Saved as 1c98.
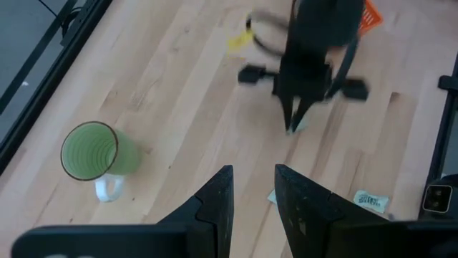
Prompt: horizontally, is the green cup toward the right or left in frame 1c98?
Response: left

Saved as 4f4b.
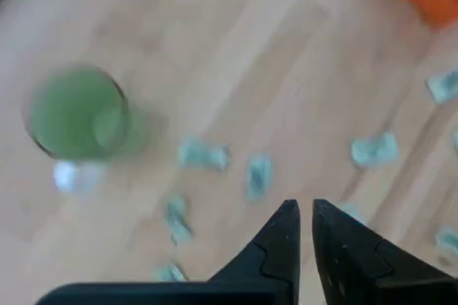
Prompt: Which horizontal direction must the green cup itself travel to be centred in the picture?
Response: right

